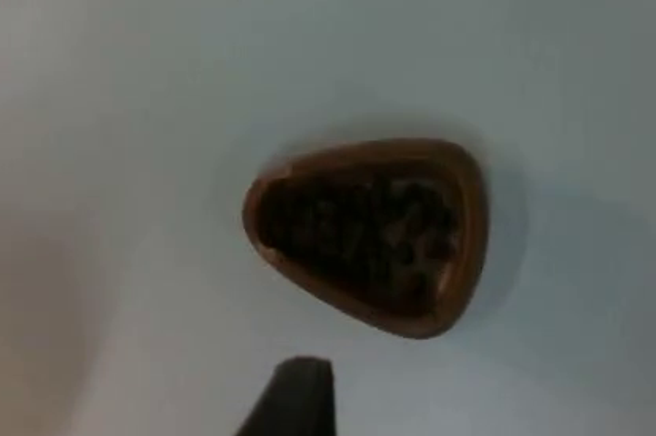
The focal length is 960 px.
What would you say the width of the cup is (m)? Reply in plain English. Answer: The physical width of the cup comes out to 0.092 m.
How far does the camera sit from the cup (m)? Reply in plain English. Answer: The cup has a depth from the camera of 0.376 m.
